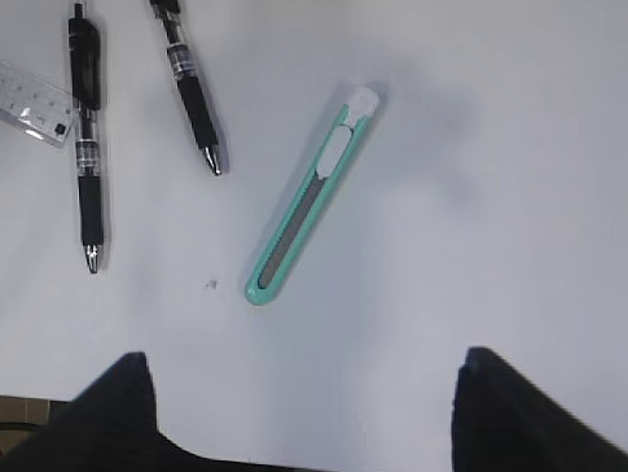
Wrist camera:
<question>Guess how far the green utility knife at (314, 195) is from the lens.</question>
<answer>approximately 33 cm</answer>
<question>Give the 3D distance separating point (613, 132) and the green utility knife at (314, 195).</question>
<answer>approximately 15 cm</answer>
<question>Looking from the camera, how much further away is point (613, 132) than point (504, 403)?</question>
<answer>approximately 22 cm</answer>
<question>What's the z-distance of point (202, 222) from the camera?</question>
<answer>approximately 35 cm</answer>
<question>Not the pixel distance, the real one: how far is point (202, 222) from point (504, 403)?</question>
<answer>approximately 27 cm</answer>
<question>Point (79, 313) is how far from the camera?</question>
<answer>approximately 36 cm</answer>
